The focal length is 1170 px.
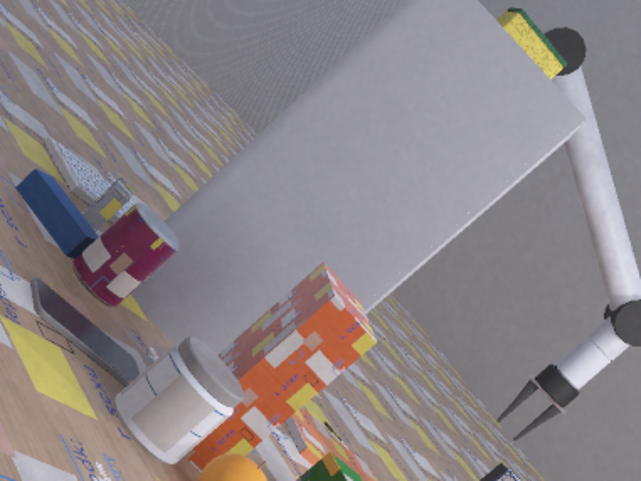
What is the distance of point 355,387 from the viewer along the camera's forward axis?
2.467 meters

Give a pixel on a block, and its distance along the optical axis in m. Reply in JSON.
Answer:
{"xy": [56, 212], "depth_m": 1.386}

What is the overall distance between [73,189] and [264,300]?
1.151ft

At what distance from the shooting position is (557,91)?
1432 millimetres

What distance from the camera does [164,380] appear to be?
3.591 ft

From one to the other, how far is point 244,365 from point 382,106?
0.417 m

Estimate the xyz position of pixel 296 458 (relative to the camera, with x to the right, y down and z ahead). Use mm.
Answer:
(-32, 296, 1584)

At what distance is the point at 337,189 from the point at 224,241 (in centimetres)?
15.6

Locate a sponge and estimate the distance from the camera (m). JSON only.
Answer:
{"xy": [532, 41], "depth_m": 1.473}

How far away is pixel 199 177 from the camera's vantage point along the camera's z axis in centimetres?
285.7

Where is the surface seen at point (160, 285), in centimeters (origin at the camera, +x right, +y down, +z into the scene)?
(-20.4, 5.7, 148.6)

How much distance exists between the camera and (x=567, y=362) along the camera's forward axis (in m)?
1.975

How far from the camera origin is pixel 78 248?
54.22 inches

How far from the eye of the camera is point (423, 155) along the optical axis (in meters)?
1.449

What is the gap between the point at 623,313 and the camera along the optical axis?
6.350ft
